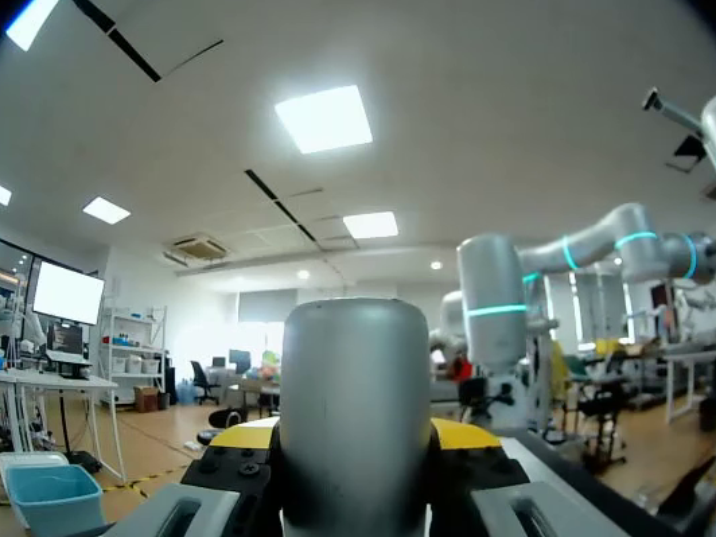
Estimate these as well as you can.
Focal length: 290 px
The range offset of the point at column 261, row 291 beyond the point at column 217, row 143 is 12.5 ft.
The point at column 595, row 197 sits 8.1 ft from the camera.
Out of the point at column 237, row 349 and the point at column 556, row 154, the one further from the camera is the point at column 237, row 349.
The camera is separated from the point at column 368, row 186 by 9.3 ft.
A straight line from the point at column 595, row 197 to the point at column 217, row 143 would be 13.2 ft long.
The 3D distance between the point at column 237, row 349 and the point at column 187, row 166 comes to 14.2 ft.
